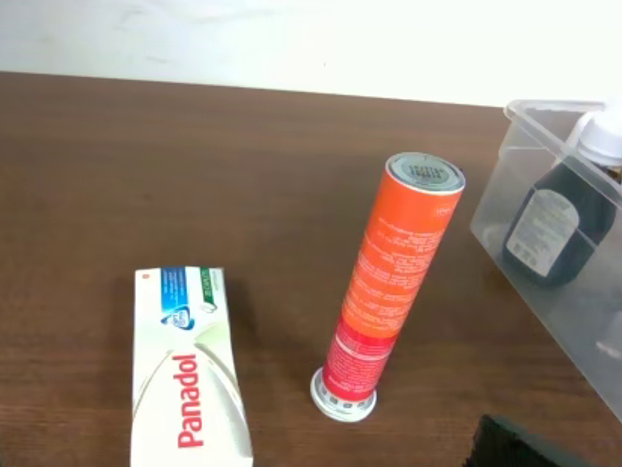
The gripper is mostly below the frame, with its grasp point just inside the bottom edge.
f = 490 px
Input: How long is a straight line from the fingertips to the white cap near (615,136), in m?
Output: 0.302 metres.
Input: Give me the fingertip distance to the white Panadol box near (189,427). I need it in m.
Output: 0.121 metres.
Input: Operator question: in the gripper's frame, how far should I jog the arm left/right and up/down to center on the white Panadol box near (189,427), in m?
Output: 0.021 metres left, then 0.080 metres down.
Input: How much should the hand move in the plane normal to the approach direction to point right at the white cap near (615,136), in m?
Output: 0.214 metres right, then 0.021 metres up.
